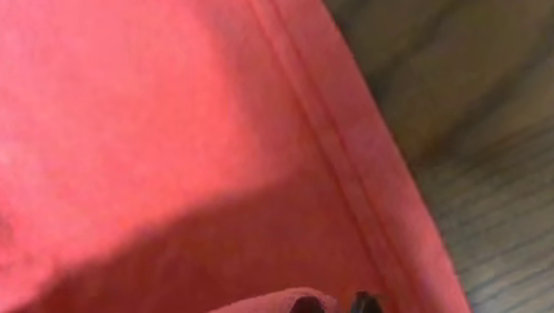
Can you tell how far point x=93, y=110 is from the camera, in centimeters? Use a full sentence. The depth of point x=93, y=110 is 15.9 cm.
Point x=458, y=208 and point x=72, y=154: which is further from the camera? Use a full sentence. Comparing how far point x=458, y=208 and point x=72, y=154 are from the camera, the farther is point x=72, y=154.
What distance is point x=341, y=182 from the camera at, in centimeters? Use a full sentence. The distance from the camera to point x=341, y=182 is 14.2 cm.
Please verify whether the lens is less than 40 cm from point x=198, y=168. Yes.
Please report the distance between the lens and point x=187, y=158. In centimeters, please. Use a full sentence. The range from the camera to point x=187, y=158 is 15.3 cm.
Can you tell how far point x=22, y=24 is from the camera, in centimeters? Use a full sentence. The estimated depth of point x=22, y=24 from the camera is 16.3 cm.
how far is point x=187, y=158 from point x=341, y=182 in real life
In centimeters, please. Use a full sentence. The 3D distance between point x=341, y=182 and point x=187, y=158 comes to 4.4 cm.
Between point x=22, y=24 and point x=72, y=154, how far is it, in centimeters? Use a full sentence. The straight-line distance between point x=72, y=154 and point x=22, y=24 is 4.1 cm.
